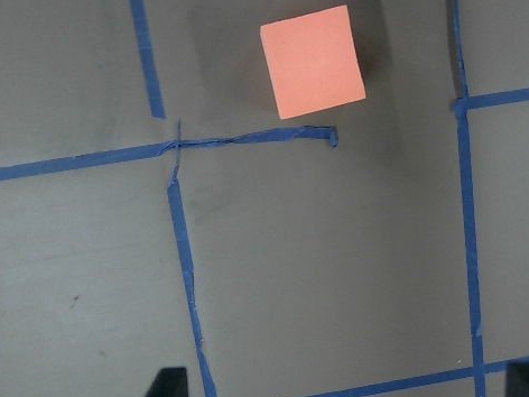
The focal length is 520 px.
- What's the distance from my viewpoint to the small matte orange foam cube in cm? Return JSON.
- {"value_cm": 34.4}
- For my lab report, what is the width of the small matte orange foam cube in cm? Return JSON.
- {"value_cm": 5.8}
